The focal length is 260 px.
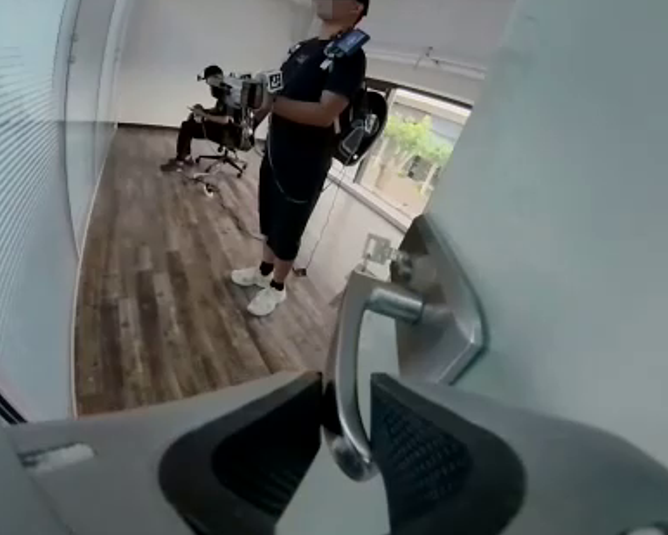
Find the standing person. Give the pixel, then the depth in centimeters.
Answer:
(307,127), 96.2 centimeters

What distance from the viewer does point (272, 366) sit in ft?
4.07

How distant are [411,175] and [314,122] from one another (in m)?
2.92

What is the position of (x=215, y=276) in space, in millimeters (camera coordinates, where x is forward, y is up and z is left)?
(1587, -62, 744)

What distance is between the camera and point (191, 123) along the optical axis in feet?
8.00

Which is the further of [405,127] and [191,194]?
[405,127]

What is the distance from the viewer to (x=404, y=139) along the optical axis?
3.48 meters

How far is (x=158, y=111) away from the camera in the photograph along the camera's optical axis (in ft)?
10.42

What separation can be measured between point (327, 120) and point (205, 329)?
1.14 metres

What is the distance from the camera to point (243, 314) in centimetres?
143.3

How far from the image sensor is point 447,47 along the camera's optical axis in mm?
2261

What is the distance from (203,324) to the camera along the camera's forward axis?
1277mm

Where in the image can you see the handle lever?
[348,367]

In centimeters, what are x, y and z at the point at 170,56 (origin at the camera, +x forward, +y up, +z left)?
(278.9, 299.6, 243.1)

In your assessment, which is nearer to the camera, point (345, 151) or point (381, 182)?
point (345, 151)

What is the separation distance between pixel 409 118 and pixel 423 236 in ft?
12.90

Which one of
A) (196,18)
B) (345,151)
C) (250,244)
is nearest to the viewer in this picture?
(345,151)

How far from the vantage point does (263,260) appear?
158.4 centimetres

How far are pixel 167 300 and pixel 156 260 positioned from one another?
35.8 cm
